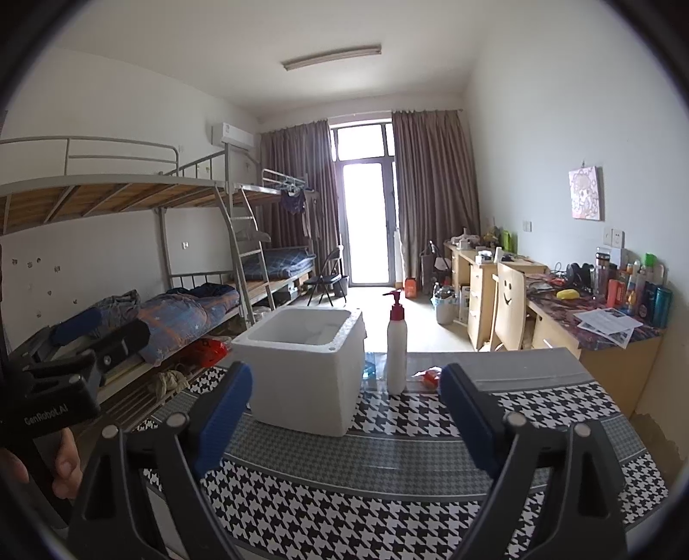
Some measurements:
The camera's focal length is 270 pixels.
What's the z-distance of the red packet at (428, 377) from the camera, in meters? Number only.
0.482

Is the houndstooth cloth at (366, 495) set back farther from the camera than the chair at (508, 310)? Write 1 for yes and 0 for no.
0

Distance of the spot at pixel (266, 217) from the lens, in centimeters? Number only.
410.6

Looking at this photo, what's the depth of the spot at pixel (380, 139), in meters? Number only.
3.572

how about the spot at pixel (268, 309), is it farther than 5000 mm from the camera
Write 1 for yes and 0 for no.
0

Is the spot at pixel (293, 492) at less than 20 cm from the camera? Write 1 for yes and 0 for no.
0

